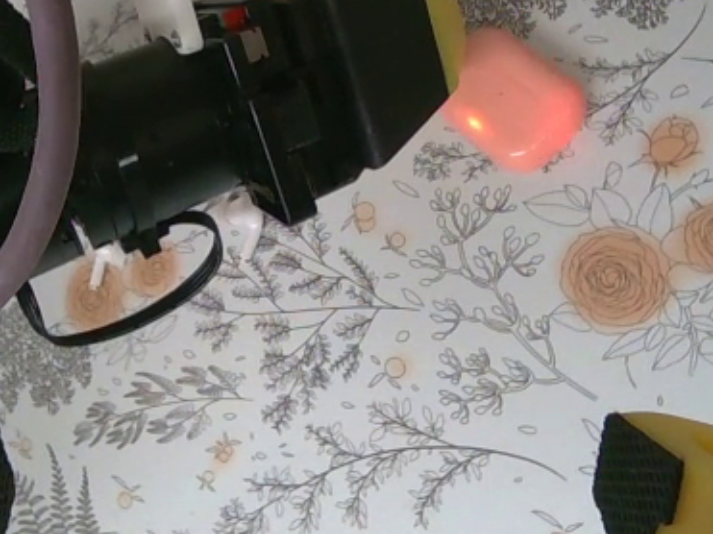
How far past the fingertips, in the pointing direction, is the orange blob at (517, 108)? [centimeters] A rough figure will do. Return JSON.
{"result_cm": 21}
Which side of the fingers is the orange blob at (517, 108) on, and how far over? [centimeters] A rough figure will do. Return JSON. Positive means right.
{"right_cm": 9}
